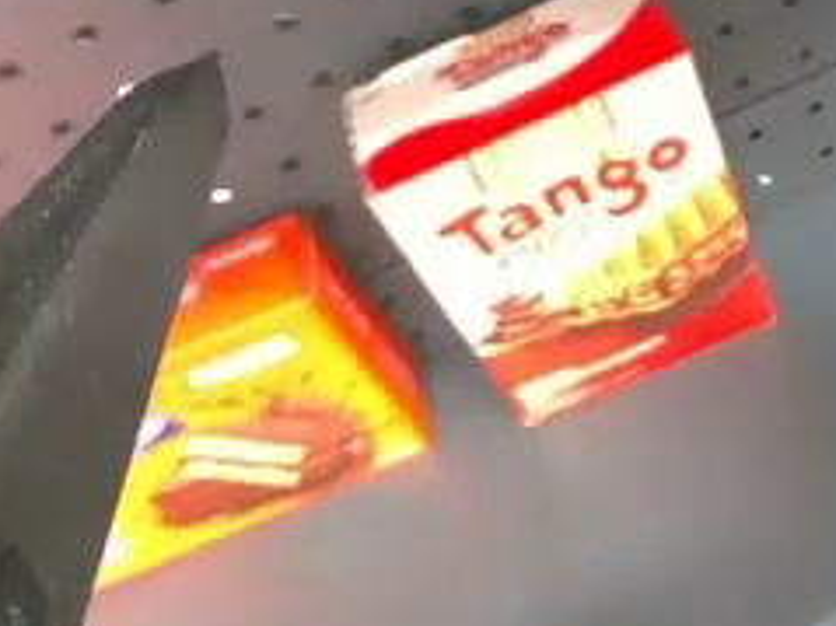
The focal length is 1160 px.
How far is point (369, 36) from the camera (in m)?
0.319
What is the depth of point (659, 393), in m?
0.388
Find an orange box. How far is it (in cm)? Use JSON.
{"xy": [288, 400], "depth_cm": 34.1}
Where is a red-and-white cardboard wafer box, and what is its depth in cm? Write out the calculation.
Location: (554, 197)
Opposite edges: (413, 265), (716, 137)
Apparent size = √((716 - 413)² + (265 - 137)²) = 329 px
Physical size ≈ 8.8 cm
Distance = focal length × physical size / apparent size = 1160 × 8.8 / 329 = 31.0 cm
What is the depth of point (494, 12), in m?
0.329
